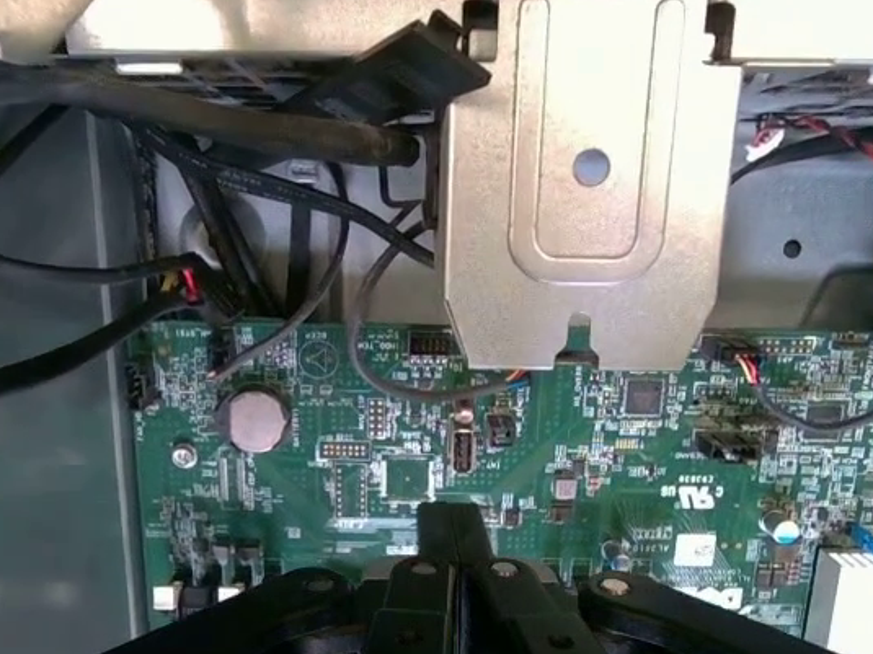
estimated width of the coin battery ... 0.021m
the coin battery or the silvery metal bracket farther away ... The coin battery
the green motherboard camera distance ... 0.203m
